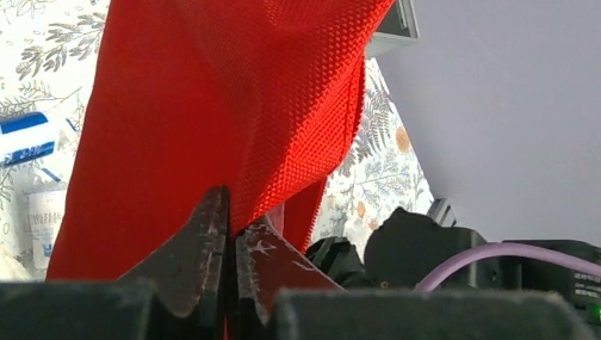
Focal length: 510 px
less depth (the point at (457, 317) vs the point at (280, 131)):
point at (457, 317)
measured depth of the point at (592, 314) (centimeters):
32.3
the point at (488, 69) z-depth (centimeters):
77.1
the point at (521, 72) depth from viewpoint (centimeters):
75.3
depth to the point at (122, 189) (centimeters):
16.8
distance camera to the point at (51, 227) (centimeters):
34.0
